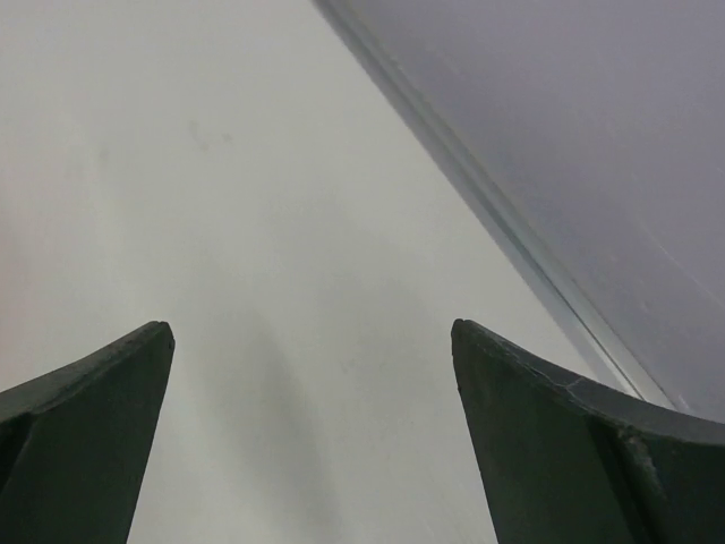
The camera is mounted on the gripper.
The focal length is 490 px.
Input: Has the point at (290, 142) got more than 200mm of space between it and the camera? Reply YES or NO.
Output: YES.
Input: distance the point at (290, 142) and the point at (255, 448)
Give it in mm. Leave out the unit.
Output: 232
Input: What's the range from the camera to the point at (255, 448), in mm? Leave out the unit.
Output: 267
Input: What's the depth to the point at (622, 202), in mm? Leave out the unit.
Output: 388
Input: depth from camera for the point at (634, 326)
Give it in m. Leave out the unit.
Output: 0.408
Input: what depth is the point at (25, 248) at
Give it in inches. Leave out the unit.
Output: 11.2
